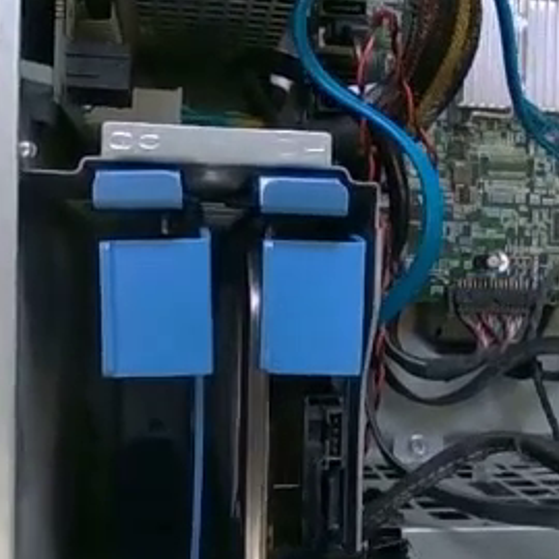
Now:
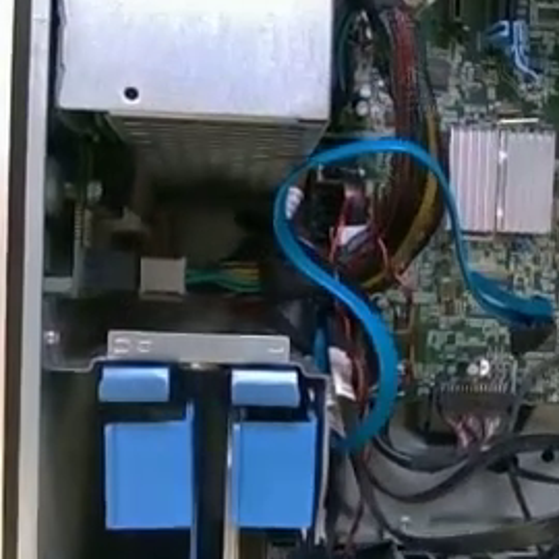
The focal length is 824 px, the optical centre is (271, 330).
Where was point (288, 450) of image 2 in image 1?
[332, 276]
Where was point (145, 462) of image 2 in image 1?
[152, 290]
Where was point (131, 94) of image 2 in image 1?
out of view
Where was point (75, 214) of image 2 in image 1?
out of view
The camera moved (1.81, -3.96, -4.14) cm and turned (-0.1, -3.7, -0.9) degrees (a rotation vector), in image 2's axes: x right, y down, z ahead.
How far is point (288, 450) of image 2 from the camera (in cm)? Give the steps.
Match in image 1: (332, 276)
Lens distortion: small
Without the rotation = (332, 276) rotated by (0.1, 3.7, 0.9) degrees = (387, 276)
Disparity in y = 276 - 450 = -174 px
Pixels from centre = 276 - 330 = -54 px
Depth = (focal length * move down - pixels from centre * move ahead) / disparity = (824 * (-3.96) - (-54) * (-4.14)) / (-174) = (-3263.04 - 223.56) / (-174) = -3486.6 / (-174) = 20.0 cm
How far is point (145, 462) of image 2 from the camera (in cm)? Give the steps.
Match in image 1: (152, 290)
Lens distortion: small
Without the rotation = (152, 290) rotated by (0.1, 3.7, 0.9) degrees = (207, 287)
Disparity in y = 287 - 462 = -175 px
Pixels from centre = 287 - 330 = -43 px
Depth = (focal length * move down - pixels from centre * move ahead) / disparity = (824 * (-3.96) - (-43) * (-4.14)) / (-175) = (-3263.04 - 178.02) / (-175) = -3441.06 / (-175) = 19.7 cm
